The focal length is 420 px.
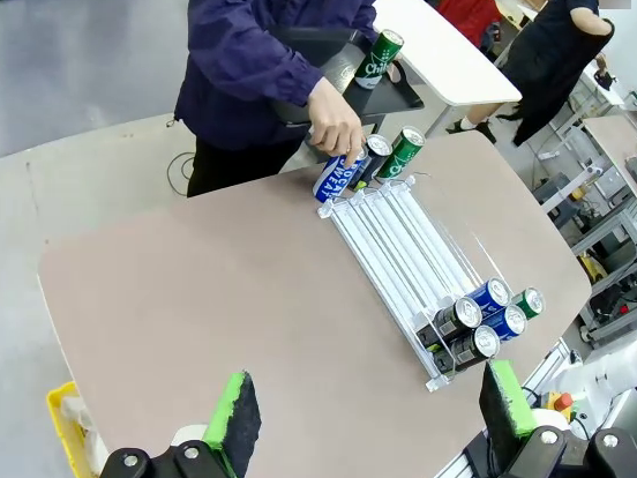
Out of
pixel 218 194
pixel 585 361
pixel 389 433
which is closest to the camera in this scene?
pixel 389 433

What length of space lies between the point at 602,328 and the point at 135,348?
2615 mm

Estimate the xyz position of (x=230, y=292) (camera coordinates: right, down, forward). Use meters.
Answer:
(-0.134, 0.080, 0.621)

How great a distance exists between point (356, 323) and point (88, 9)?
8.808 ft

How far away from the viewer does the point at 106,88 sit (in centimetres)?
187.3

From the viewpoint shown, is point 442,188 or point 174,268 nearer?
point 174,268

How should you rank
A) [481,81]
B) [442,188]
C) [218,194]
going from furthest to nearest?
[481,81] → [442,188] → [218,194]

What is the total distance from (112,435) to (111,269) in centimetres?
23.9

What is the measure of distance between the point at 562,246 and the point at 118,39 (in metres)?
2.452

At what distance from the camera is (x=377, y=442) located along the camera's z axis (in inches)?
22.78

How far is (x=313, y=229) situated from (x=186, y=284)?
24.9cm

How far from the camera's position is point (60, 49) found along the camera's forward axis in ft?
6.193

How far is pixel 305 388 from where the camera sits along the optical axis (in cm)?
58.5

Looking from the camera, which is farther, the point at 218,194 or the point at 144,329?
the point at 218,194

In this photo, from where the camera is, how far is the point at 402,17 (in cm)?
145.0

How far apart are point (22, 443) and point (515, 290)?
5.034ft

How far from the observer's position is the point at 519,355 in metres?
0.777

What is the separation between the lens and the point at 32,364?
1156mm

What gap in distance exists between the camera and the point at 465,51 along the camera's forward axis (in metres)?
1.522

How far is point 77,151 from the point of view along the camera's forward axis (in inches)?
64.31

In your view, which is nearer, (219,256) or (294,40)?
(219,256)

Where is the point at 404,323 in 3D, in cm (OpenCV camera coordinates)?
(14.7, 14.5, 69.6)

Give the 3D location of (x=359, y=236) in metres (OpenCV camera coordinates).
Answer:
(0.075, -0.006, 0.762)
